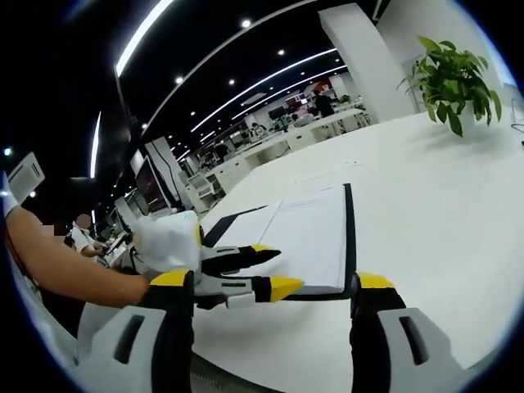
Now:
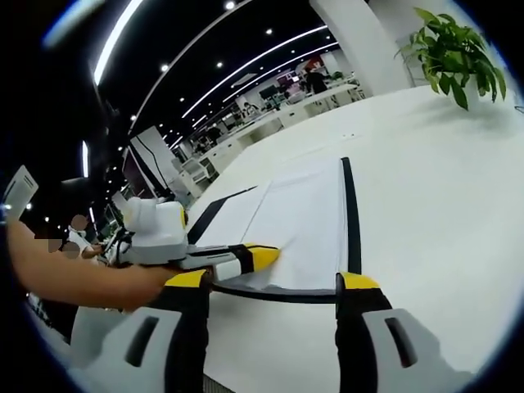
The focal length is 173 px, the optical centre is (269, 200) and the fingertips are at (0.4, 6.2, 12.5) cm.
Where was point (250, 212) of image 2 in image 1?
[260, 229]
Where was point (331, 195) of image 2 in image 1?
[333, 217]
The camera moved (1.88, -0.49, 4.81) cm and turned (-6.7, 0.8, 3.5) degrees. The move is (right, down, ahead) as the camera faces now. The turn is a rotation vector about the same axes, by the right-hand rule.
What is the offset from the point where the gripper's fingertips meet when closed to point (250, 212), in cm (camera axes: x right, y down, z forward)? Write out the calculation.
Match in image 1: (260, 229)
Lens distortion: small
Corrected for the turn = (260, 229) rotated by (6.7, -0.8, -3.5) degrees = (259, 209)
Parallax in x = 259 − 250 = 9 px, too small to triangulate
Estimated depth ≈ 38.1 cm
Right of the camera = (x − centre x) × depth ÷ focal length = (250 − 269) × 38.1 ÷ 173 = -4.2 cm
Down from the camera = (y − centre y) × depth ÷ focal length = (212 − 200) × 38.1 ÷ 173 = 2.6 cm
Offset = (right, down, depth) − fingertips = (-4.2, 2.6, 38.1) − (0.4, 6.2, 12.5) = (-4.6, -3.6, 25.6) cm
If I closed now, would that point be between the fingertips? no
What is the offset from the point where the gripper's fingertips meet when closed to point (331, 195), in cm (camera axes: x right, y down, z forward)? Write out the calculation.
Match in image 1: (333, 217)
Lens distortion: small
Corrected for the turn = (333, 217) rotated by (6.7, -0.8, -3.5) degrees = (330, 193)
Parallax in y = 193 − 195 = -2 px, too small to triangulate
Estimated depth ≈ 27.5 cm
Right of the camera ≈ 10.3 cm
Down from the camera ≈ -0.9 cm
Offset = (right, down, depth) − fingertips = (10.3, -0.9, 27.5) − (0.4, 6.2, 12.5) = (9.9, -7.1, 15.0) cm
If I closed now, would that point be between the fingertips? no
